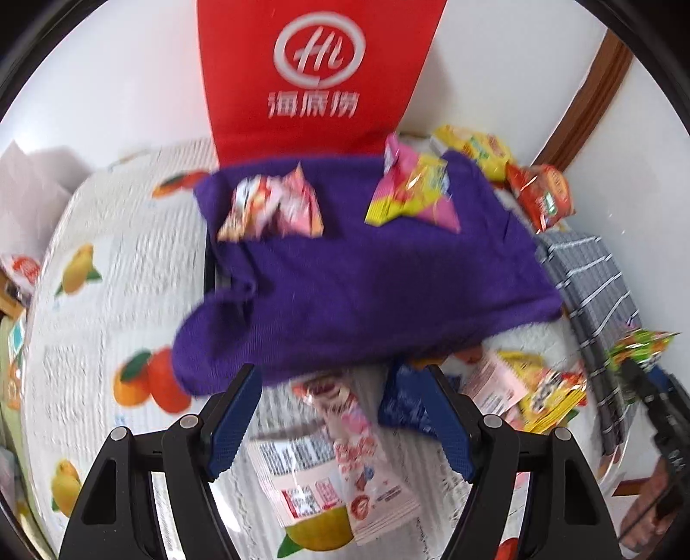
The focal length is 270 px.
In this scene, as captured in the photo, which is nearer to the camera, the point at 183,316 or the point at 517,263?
the point at 183,316

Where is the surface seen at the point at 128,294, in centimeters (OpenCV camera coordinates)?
(-19.8, -0.5, 18.8)

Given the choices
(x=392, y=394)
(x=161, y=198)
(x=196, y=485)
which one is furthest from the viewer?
(x=161, y=198)

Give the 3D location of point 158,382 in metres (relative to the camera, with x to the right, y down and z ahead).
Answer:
(-0.141, 0.064, 0.162)

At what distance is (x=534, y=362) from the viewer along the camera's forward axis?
188 millimetres

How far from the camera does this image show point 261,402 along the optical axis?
17.3 cm

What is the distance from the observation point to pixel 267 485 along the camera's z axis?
0.144 m

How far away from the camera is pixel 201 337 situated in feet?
0.485

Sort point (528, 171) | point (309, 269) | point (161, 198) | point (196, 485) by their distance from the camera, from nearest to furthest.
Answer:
point (196, 485)
point (309, 269)
point (161, 198)
point (528, 171)

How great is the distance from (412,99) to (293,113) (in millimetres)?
236

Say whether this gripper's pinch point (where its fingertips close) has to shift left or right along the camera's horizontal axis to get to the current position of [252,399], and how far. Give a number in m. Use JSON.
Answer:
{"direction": "left", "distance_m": 0.037}

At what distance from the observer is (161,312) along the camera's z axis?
7.37 inches

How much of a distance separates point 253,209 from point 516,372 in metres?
0.255

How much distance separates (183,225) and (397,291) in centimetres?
22.2

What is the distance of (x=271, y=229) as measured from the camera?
0.209 m

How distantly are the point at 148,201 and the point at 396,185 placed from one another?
0.288 m

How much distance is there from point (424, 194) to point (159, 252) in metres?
0.268

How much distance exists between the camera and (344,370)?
0.186 m

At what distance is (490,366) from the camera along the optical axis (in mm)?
194

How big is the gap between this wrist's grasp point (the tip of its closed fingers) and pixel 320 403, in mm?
41

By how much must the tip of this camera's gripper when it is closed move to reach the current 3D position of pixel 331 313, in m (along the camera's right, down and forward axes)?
(-0.008, -0.024, 0.076)

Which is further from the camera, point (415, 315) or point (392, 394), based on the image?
point (415, 315)

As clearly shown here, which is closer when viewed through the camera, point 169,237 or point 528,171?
point 169,237

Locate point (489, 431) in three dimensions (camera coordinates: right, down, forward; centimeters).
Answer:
(4.6, 4.1, 6.6)

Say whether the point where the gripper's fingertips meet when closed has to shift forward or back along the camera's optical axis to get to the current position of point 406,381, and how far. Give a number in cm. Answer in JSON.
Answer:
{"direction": "forward", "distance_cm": 4.8}

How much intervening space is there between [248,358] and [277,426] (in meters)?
0.055

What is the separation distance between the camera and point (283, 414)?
6.75 inches
